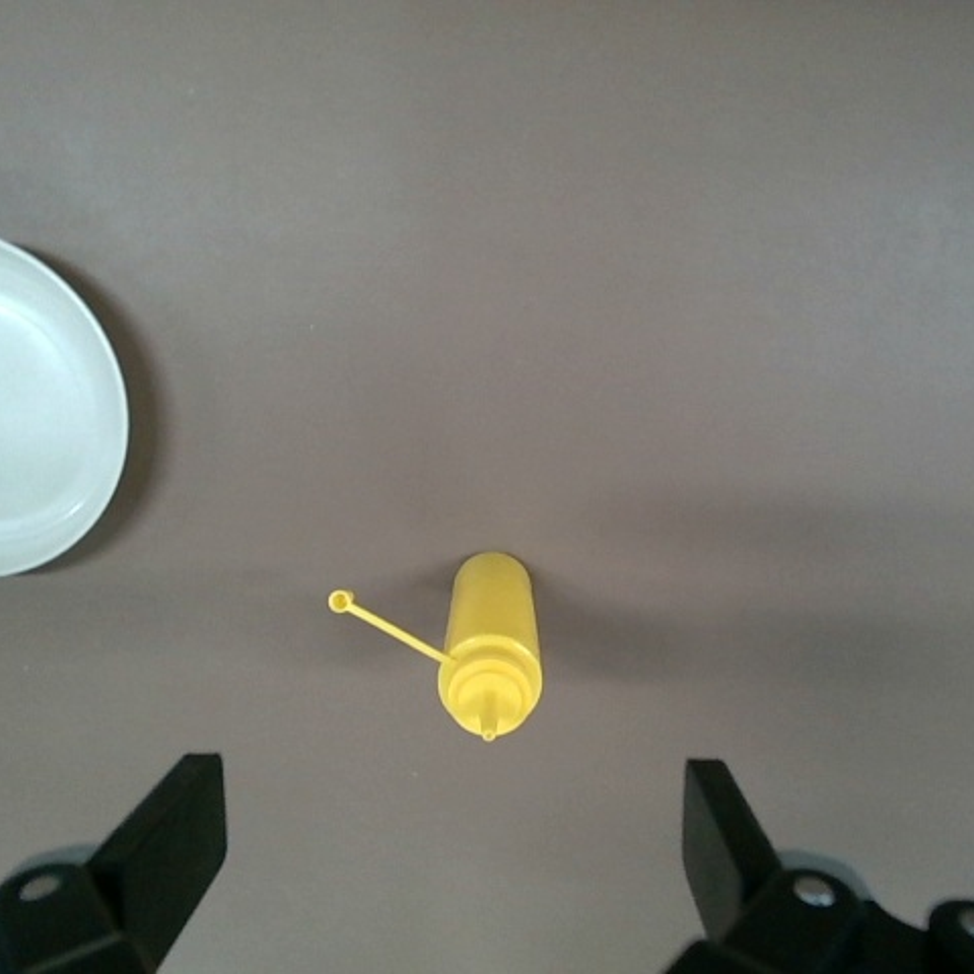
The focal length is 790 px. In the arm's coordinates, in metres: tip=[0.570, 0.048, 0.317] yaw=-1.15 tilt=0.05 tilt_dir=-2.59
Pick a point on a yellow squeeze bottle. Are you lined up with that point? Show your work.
Yellow squeeze bottle: at (492, 670)
Spot straight below the gripper: (486, 499)
Error right in the image ≈ 0.004 m
Error up in the image ≈ -0.048 m
Image right, in the arm's axes = (cos(yaw), sin(yaw)) = (cos(-1.15), sin(-1.15)) = (0.408, -0.913)
Image up, in the arm's axes = (-sin(yaw), cos(yaw)) = (0.913, 0.408)
Move = error right × image right + error up × image up = 0.004 × (0.408, -0.913) + (-0.048) × (0.913, 0.408) = (-0.042, -0.023) m
New position = tip + move = (0.570, 0.048) + (-0.042, -0.023) = (0.528, 0.025) m
Distance to move = √((-0.042)² + (-0.023)²) = 0.048 m
Lined up (within 0.02 m)? 0.048 ≥ 0.02, so no
